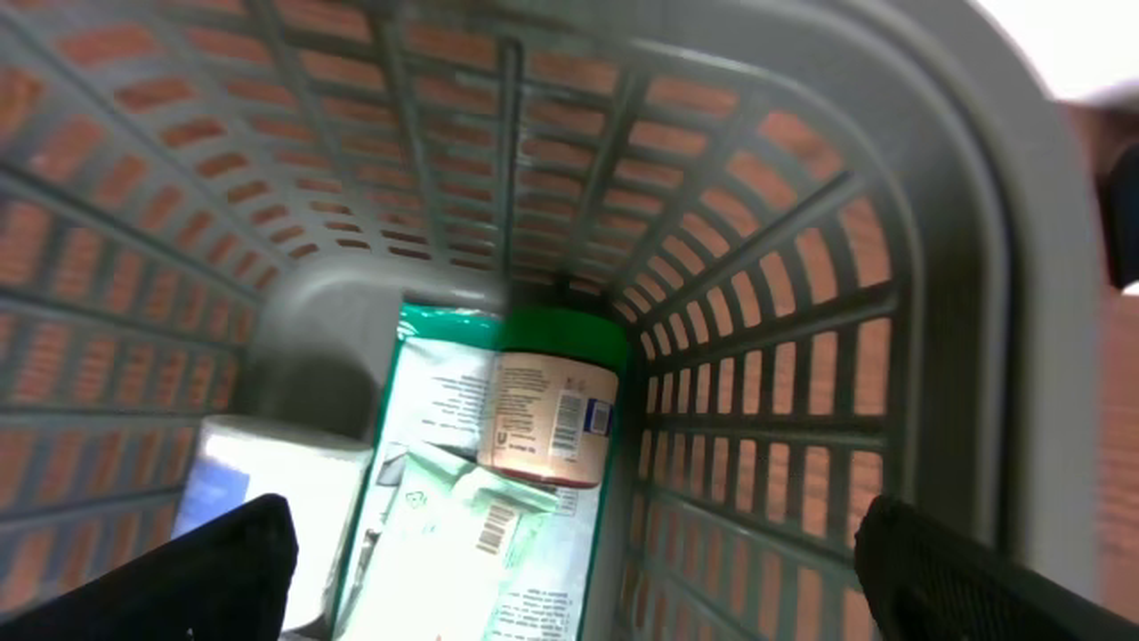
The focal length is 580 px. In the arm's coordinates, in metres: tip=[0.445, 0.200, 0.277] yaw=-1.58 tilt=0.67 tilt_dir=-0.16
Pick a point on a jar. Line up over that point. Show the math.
Jar: at (556, 421)
Going straight down, the gripper lands at: (522, 471)
Error right in the image ≈ 0.015 m
Error up in the image ≈ 0.023 m
Image right, in the arm's axes = (cos(yaw), sin(yaw)) = (cos(-1.58), sin(-1.58)) = (-0.009, -1.000)
Image up, in the arm's axes = (-sin(yaw), cos(yaw)) = (1.000, -0.009)
Move = error right × image right + error up × image up = 0.015 × (-0.009, -1.000) + 0.023 × (1.000, -0.009) = (0.023, -0.015) m
Goal = tip + move = (0.445, 0.200) + (0.023, -0.015) = (0.468, 0.185) m
Distance to move = √(0.023² + (-0.015)²) = 0.027 m
Lined up to begin with (within 0.02 m)? 0.027 ≥ 0.02, so no
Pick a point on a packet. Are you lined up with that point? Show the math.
Packet: at (428, 517)
Going straight down, the gripper lands at: (522, 471)
Error right in the image ≈ -0.048 m
Error up in the image ≈ -0.026 m
Image right, in the arm's axes = (cos(yaw), sin(yaw)) = (cos(-1.58), sin(-1.58)) = (-0.009, -1.000)
Image up, in the arm's axes = (-sin(yaw), cos(yaw)) = (1.000, -0.009)
Move = error right × image right + error up × image up = -0.048 × (-0.009, -1.000) + (-0.026) × (1.000, -0.009) = (-0.026, 0.048) m
Goal = tip + move = (0.445, 0.200) + (-0.026, 0.048) = (0.419, 0.248) m
Distance to move = √((-0.026)² + 0.048²) = 0.055 m
Lined up (within 0.02 m)? 0.055 ≥ 0.02, so no
